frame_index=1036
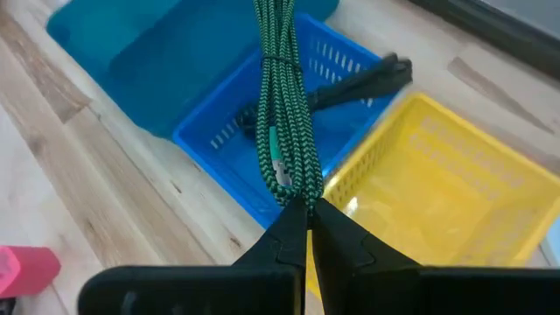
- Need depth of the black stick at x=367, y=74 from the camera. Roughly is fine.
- Approx. 202 millimetres.
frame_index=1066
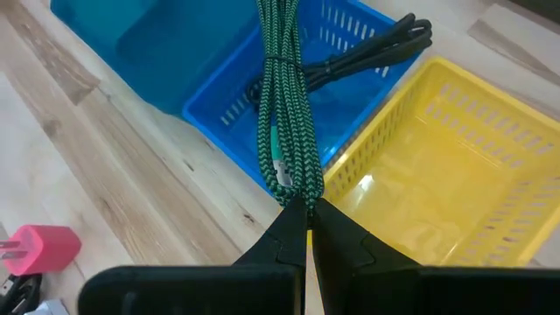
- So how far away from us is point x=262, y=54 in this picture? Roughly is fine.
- Approx. 242 millimetres.
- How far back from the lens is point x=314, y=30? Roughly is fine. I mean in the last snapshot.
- Approx. 265 millimetres.
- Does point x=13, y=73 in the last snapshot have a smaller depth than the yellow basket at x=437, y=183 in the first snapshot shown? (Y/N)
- N.
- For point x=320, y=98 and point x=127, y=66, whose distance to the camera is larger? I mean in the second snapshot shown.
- Point x=127, y=66.
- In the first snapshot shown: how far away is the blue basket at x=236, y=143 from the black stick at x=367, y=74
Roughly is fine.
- Approx. 134 millimetres.
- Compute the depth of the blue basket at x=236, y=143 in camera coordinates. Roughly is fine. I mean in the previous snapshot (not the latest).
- Approx. 273 millimetres.
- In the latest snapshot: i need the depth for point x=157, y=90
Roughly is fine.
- Approx. 300 millimetres.
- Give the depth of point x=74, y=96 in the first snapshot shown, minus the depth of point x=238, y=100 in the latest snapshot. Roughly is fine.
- 72 millimetres.
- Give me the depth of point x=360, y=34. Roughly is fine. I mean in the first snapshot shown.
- Approx. 299 millimetres.
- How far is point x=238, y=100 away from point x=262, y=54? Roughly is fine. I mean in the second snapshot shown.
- Approx. 44 millimetres.
